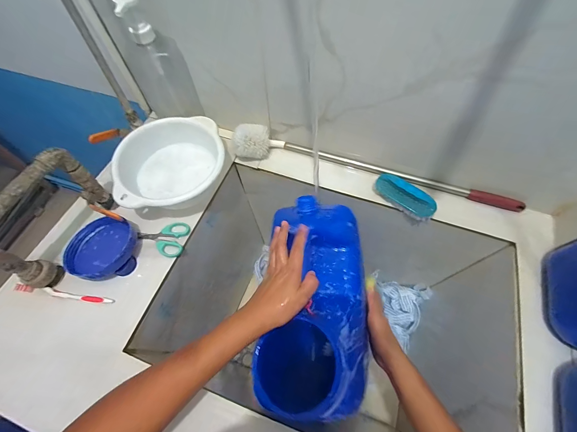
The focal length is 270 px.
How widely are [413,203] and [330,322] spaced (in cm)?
29.1

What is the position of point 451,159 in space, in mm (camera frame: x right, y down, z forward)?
(302, -104, 503)

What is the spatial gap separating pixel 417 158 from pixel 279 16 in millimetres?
339

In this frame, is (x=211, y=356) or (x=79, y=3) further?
(x=79, y=3)

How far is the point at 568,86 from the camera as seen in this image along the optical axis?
452 mm

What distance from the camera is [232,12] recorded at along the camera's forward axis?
44.6 cm

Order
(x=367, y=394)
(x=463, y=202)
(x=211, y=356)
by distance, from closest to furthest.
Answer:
(x=211, y=356), (x=463, y=202), (x=367, y=394)

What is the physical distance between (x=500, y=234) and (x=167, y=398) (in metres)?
0.609

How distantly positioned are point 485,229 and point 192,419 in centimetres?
60.8

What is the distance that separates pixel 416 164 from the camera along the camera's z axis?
52.4cm

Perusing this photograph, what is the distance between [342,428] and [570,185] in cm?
74.3

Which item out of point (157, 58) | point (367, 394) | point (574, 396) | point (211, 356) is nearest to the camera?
point (211, 356)

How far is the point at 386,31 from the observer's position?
38.2cm

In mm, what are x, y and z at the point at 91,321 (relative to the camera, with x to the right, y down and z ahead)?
(-328, 176, 452)

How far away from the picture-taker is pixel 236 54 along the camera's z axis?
500 mm

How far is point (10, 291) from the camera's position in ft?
1.601

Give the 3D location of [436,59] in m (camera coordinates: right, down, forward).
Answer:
(0.209, -0.220, 0.381)

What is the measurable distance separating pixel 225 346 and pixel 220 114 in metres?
0.489

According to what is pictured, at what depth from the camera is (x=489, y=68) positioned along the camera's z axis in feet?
1.185

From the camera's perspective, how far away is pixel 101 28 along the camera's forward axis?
1.796ft

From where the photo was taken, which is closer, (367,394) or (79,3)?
(79,3)

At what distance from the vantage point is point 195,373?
310 mm

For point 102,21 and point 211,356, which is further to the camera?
point 102,21
